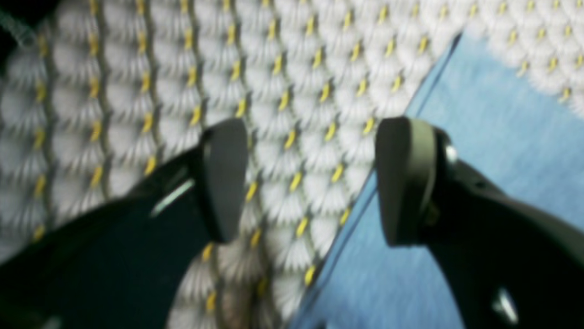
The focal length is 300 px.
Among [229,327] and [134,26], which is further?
[134,26]

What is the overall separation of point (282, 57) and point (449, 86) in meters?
0.125

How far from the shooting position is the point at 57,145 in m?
0.189

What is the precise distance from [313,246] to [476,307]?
0.118 m

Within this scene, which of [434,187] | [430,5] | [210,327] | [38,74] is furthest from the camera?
[430,5]

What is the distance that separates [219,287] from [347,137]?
12.0cm

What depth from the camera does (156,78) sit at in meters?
0.201

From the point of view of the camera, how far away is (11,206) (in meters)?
0.180

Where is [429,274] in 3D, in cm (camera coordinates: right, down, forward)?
(8.6, 6.8, 18.1)

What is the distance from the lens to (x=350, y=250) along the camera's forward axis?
18.3cm

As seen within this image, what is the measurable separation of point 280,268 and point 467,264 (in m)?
0.123

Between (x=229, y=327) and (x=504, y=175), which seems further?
(x=504, y=175)

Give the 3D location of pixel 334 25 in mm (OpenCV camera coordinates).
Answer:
(32, -104, 219)

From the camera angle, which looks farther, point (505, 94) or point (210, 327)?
point (505, 94)

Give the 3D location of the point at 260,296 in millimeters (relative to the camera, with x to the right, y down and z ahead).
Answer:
(-17, 75, 175)

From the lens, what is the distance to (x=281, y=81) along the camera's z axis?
0.207 m

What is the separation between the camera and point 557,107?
0.216 meters

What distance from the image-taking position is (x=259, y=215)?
0.185m

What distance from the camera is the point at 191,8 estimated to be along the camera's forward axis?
8.42 inches

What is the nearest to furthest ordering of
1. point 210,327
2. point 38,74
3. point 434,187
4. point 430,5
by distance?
point 434,187, point 210,327, point 38,74, point 430,5

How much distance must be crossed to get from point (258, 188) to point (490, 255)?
5.56 inches

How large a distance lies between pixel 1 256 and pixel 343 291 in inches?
7.44

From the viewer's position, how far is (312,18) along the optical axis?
0.718 feet
